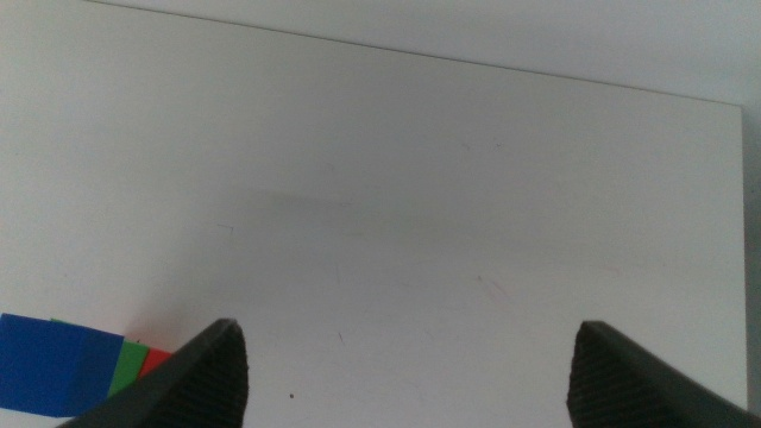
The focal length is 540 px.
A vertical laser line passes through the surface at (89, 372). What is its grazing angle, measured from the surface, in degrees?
25°
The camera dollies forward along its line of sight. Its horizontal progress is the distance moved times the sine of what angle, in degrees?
18°
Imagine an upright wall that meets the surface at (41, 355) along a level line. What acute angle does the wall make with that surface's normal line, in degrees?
8°
